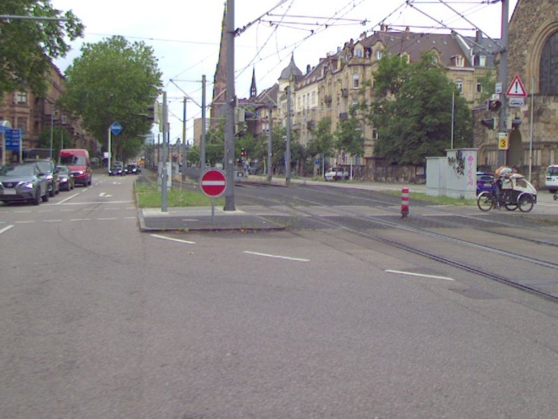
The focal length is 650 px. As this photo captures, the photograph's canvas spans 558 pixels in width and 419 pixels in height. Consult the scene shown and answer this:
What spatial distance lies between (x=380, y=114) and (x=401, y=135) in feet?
41.4

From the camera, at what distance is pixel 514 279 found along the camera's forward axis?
8.48 metres

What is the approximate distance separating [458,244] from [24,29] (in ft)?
122

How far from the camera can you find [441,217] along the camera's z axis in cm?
1796

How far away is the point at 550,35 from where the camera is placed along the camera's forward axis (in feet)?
170

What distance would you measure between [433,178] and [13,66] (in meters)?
28.7

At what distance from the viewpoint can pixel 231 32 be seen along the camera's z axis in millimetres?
19629

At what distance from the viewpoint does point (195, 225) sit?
14596mm

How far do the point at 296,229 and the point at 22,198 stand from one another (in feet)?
44.9

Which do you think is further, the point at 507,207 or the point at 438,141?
the point at 438,141

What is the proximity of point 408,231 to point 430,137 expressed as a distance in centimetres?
4829

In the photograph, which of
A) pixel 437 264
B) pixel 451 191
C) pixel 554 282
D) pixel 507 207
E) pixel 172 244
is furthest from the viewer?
pixel 451 191

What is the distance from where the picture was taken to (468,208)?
2154 cm

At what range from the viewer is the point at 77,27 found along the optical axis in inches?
1727

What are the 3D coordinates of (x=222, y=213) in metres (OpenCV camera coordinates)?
(-1.54, 0.11, 17.93)

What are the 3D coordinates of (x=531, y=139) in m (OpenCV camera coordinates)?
(18.56, -4.97, 47.75)

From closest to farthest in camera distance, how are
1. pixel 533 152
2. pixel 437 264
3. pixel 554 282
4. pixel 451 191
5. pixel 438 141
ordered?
1. pixel 554 282
2. pixel 437 264
3. pixel 451 191
4. pixel 533 152
5. pixel 438 141

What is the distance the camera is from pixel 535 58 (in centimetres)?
5342

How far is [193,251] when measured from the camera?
36.6ft

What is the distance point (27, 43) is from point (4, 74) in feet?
8.29

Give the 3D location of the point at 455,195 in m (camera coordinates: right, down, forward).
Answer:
(7.56, -0.58, 27.91)

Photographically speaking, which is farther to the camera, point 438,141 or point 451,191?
point 438,141

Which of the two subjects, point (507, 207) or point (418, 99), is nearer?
point (507, 207)
